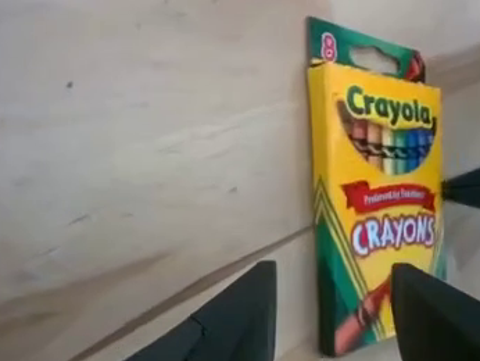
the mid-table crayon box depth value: 16.3 cm
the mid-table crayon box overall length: 11.5 cm
